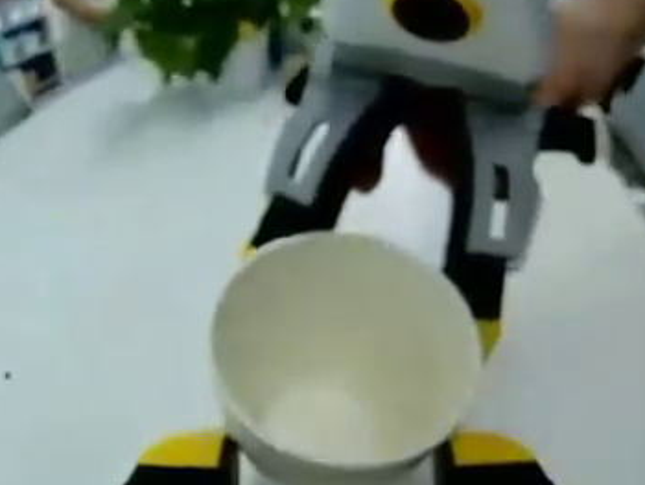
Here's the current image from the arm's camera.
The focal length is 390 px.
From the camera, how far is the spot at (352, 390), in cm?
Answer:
13.4 cm from the camera.
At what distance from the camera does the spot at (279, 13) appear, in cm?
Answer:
It's 55.7 cm away.
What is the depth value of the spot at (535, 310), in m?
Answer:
The camera is 0.259 m from the spot at (535, 310).
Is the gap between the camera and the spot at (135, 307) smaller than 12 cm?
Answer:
No.
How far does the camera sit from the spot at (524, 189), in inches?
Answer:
I'd estimate 5.0 in.
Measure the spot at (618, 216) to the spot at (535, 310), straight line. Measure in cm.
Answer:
About 20.4 cm apart.
